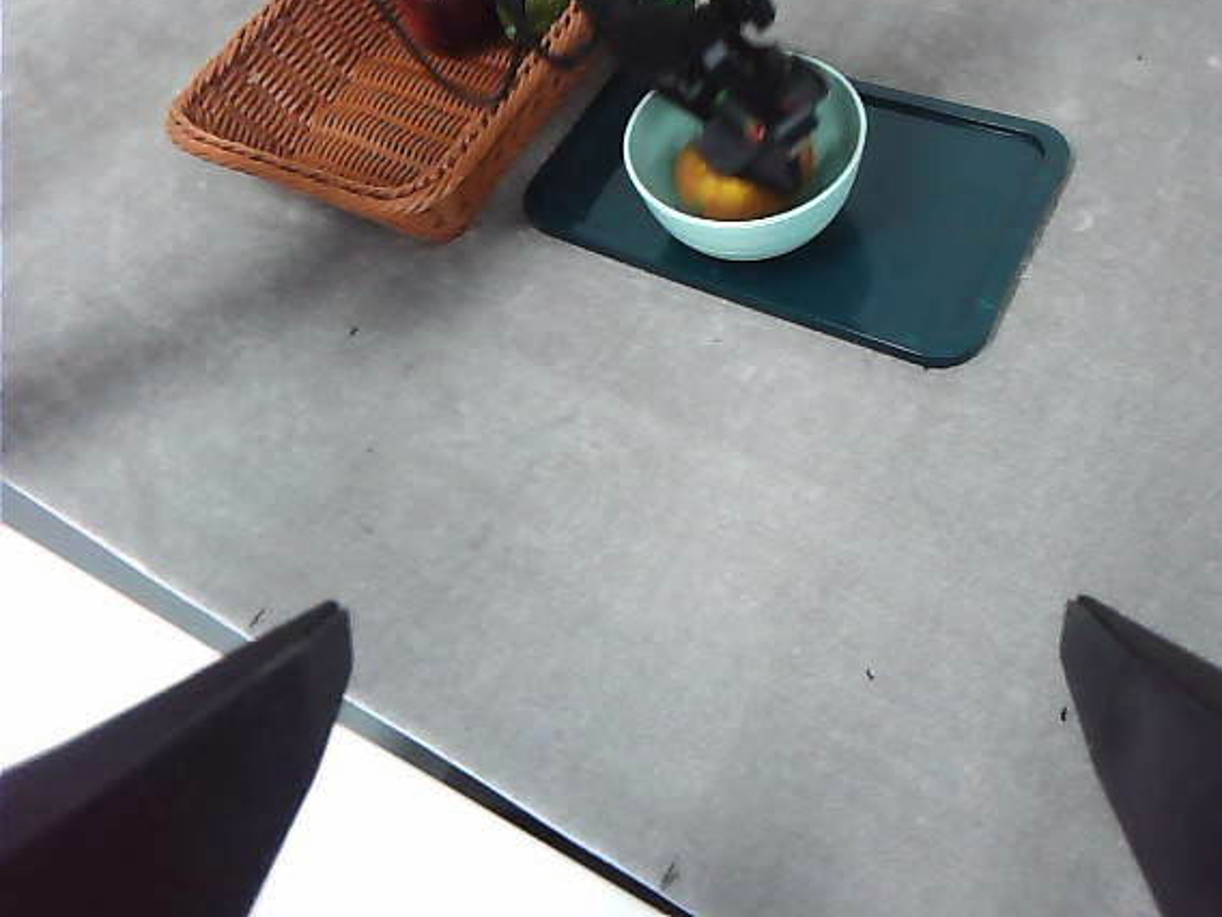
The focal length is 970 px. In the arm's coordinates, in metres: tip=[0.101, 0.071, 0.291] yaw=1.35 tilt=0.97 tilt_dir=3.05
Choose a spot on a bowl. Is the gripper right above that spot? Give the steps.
Bowl: pixel (840, 175)
Where the gripper would land: (848, 904)
Gap right in the picture: about 0.025 m
Gap up in the picture: about 0.311 m
Picture right, in the arm's axes = (cos(yaw), sin(yaw)) = (cos(1.35), sin(1.35)) = (0.219, 0.976)
Picture up, in the arm's axes = (-sin(yaw), cos(yaw)) = (-0.976, 0.219)
Move = gap right * picture right + gap up * picture up = 0.025 * (0.219, 0.976) + 0.311 * (-0.976, 0.219) = (-0.298, 0.093) m
New position = tip + move = (0.101, 0.071) + (-0.298, 0.093) = (-0.197, 0.164) m
Length of the move = sqrt((-0.298)^2 + 0.093^2) = 0.312 m
Lined up (within 0.02 m)? 0.312 >= 0.02, so no
